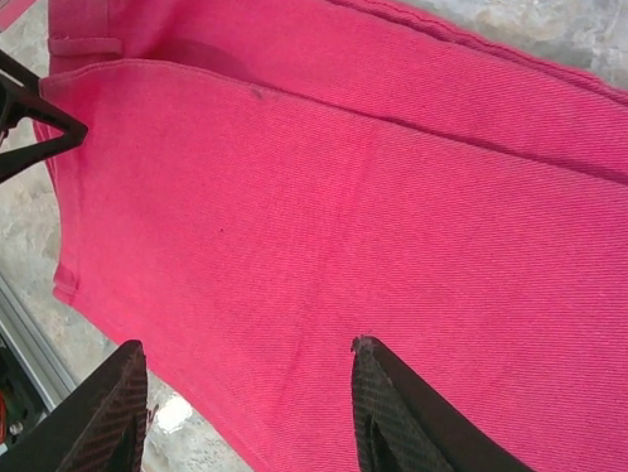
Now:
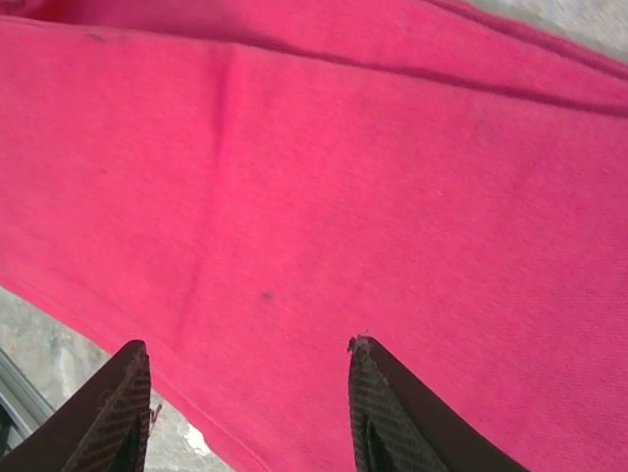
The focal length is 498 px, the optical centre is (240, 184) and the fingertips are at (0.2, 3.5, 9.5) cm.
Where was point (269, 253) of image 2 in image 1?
[387, 335]
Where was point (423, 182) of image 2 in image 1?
[584, 282]
